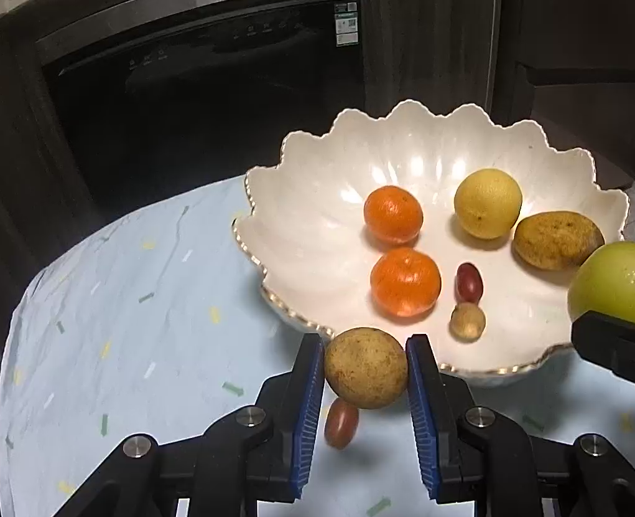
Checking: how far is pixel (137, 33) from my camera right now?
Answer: roughly 51.6 centimeters
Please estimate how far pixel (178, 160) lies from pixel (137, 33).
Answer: roughly 26.7 centimeters
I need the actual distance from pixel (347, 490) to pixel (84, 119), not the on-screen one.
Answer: roughly 71.2 centimeters
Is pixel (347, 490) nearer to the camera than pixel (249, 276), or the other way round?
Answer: pixel (347, 490)
